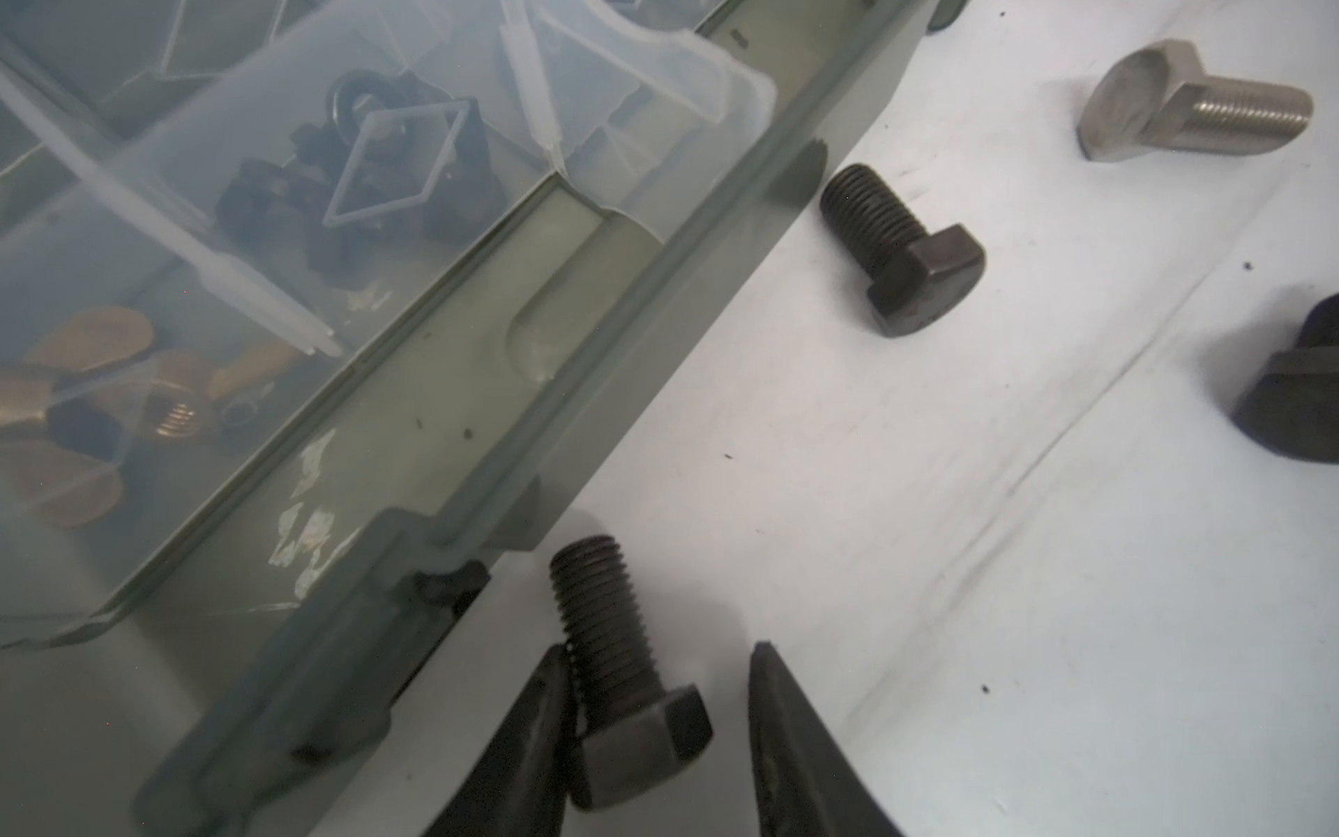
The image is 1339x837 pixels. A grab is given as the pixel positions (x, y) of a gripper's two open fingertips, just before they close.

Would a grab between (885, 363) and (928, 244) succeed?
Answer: No

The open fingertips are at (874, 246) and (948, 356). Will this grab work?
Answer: Yes

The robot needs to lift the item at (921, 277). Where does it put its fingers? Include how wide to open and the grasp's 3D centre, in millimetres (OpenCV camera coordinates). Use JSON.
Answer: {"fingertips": [[873, 241], [944, 367]], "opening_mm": 35, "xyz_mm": [61, -24, 117]}

